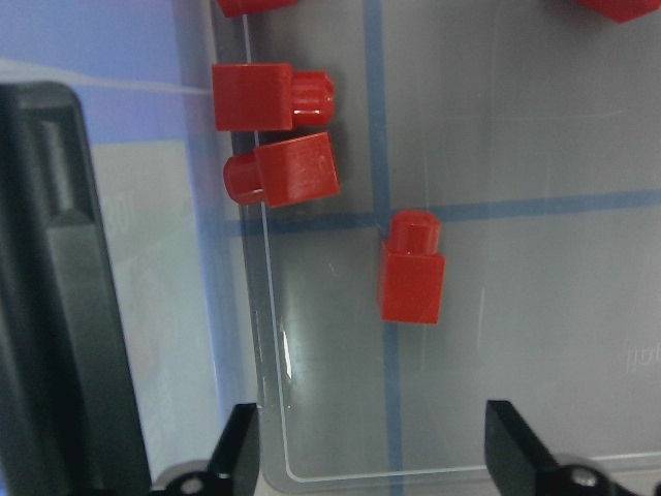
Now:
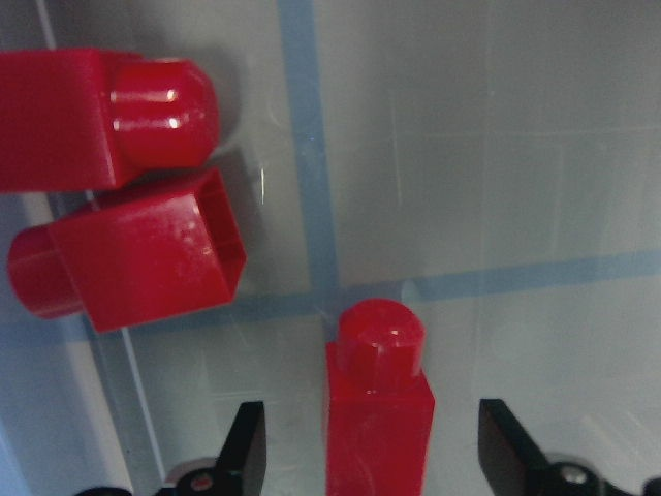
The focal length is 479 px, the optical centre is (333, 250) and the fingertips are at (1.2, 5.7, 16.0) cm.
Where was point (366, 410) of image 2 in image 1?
[406, 262]
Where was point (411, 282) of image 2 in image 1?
[433, 208]
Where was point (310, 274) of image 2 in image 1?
[373, 200]
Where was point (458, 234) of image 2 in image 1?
[461, 179]
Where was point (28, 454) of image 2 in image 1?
[215, 293]
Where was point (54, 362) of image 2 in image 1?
[222, 247]
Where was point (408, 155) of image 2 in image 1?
[432, 129]
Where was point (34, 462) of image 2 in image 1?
[213, 299]
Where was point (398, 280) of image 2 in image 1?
[425, 206]
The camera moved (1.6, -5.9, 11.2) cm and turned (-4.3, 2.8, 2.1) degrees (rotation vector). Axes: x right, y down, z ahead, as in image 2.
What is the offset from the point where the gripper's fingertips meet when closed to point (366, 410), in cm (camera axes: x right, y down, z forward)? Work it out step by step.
Match in image 1: (406, 262)
Lens distortion: small
Corrected for the turn = (406, 262) rotated by (4.3, -2.8, -2.1) degrees = (382, 224)
Shift in y = 224 - 410 = -186 px
Pixels from centre = 224 - 250 = -26 px
Depth = (focal length × move down - pixels from centre × move ahead) / shift = (479 × (-5.9) - (-26) × 11.2) / (-186) = (-2826.1 - (-291.2)) / (-186) = -2534.9 / (-186) = 13.6 cm
Right of the camera = (x - centre x) × depth / focal length = (366 - 333) × 13.6 / 479 = 0.9 cm
Down from the camera = (y - centre y) × depth / focal length = (410 - 250) × 13.6 / 479 = 4.5 cm
From the fingertips = (right, down, depth) - fingertips = (0.9, 4.5, 13.6) - (1.2, 5.7, 16.0) = (-0.3, -1.2, -2.4) cm
Between the fingers? maybe
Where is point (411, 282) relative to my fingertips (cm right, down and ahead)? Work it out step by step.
Match in image 1: (433, 208)
Lens distortion: small
Corrected for the turn = (433, 208) rotated by (4.3, -2.8, -2.1) degrees = (407, 169)
Shift in y = 169 - 282 = -113 px
Pixels from centre = 169 - 250 = -81 px
Depth = (focal length × move down - pixels from centre × move ahead) / shift = (479 × (-5.9) - (-81) × 11.2) / (-113) = (-2826.1 - (-907.2)) / (-113) = -1918.9 / (-113) = 17.0 cm
Right of the camera = (x - centre x) × depth / focal length = (411 - 333) × 17.0 / 479 = 2.8 cm
Down from the camera = (y - centre y) × depth / focal length = (282 - 250) × 17.0 / 479 = 1.1 cm
From the fingertips = (right, down, depth) - fingertips = (2.8, 1.1, 17.0) - (1.2, 5.7, 16.0) = (1.6, -4.6, 1.0) cm
Between the fingers? no
